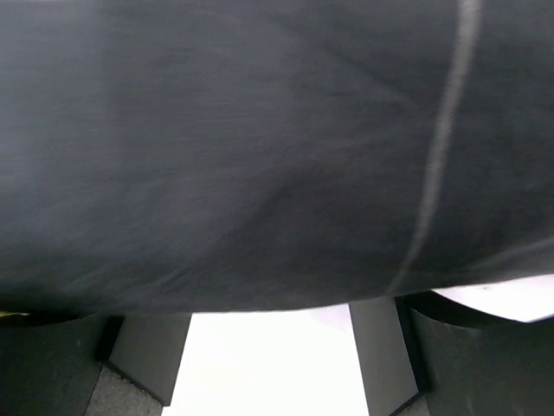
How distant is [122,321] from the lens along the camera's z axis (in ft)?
0.26

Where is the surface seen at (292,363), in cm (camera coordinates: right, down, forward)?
(0.6, 13.7, 29.3)

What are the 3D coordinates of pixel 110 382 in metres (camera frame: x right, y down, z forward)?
(-0.039, 0.039, 0.074)

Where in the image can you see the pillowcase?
[260,146]

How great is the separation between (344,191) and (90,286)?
0.166 feet

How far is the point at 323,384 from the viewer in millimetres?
290

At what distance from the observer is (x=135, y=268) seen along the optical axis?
0.205 feet

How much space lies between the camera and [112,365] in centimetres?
7.4

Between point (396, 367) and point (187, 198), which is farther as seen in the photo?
point (396, 367)

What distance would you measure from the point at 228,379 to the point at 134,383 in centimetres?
24.3

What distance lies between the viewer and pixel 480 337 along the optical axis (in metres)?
0.05

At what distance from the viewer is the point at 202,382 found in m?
0.31

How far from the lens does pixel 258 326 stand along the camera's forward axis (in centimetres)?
29.6

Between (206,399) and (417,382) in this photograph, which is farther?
(206,399)

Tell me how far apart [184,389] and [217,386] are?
0.105 feet

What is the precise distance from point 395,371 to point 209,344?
0.26 metres

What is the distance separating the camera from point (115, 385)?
3.01 inches

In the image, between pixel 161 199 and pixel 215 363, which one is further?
pixel 215 363
